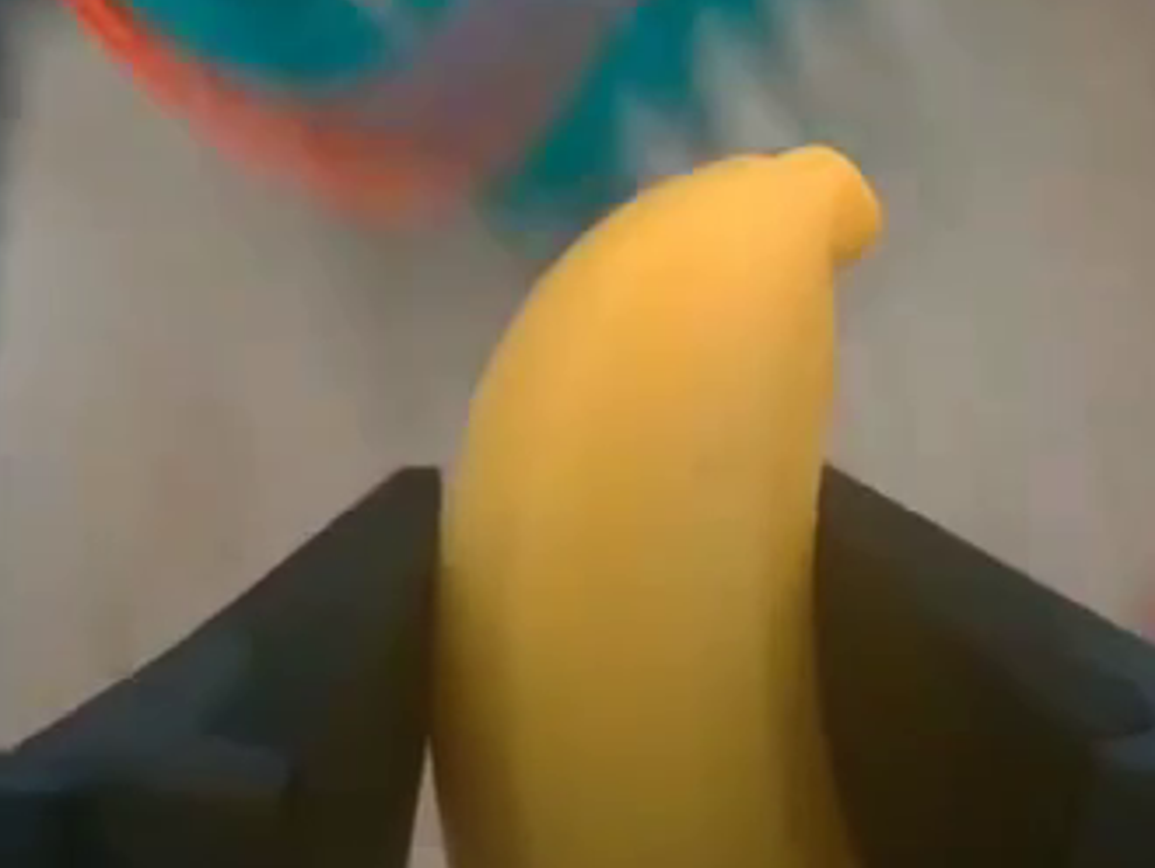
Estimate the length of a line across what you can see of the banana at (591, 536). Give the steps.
Actual size ≈ 3.0 cm
Opposite edges: (442, 533), (810, 542)
Apparent size = √((810 − 442)² + (542 − 533)²) = 368 px
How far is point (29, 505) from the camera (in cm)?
31.5
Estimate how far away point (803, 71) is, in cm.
28.6
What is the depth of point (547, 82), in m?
0.225
